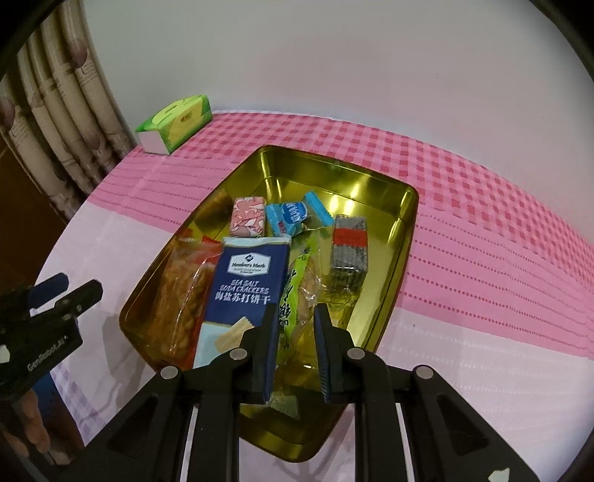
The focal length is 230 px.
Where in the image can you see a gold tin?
[404, 237]

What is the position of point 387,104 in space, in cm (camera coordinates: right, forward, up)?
(14.3, 28.6, 23.2)

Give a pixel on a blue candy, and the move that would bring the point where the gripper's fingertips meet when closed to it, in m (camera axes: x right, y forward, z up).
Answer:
[293,215], offset (-0.004, 0.077, 0.069)

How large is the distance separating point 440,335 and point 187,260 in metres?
0.22

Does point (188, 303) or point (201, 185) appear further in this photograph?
point (201, 185)

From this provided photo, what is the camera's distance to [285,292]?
127 mm

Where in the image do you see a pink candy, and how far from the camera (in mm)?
[247,217], 207 mm

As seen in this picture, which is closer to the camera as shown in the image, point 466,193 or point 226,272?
point 226,272

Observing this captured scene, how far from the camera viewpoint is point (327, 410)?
13.8cm

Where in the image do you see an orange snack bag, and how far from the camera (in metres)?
(186,285), 0.149 metres

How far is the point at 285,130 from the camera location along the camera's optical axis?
0.34 m

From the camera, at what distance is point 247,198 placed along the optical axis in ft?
0.74

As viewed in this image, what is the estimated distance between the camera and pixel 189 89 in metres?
0.39

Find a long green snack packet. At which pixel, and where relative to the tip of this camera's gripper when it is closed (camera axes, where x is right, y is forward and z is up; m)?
[297,274], offset (-0.001, -0.004, 0.024)

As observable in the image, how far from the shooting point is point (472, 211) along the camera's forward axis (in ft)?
0.74

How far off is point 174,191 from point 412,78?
38.3cm

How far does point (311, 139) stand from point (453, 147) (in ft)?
0.78

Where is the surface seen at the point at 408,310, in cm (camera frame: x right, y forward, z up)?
(9.6, 17.5, -5.1)

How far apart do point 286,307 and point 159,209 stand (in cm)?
24.7

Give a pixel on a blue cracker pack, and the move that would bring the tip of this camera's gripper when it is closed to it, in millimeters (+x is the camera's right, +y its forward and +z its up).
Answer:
(248,281), offset (-31, 14, 17)

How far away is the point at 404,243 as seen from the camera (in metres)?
0.18

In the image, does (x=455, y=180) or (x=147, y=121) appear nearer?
(x=455, y=180)

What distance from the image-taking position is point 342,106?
32.4 centimetres
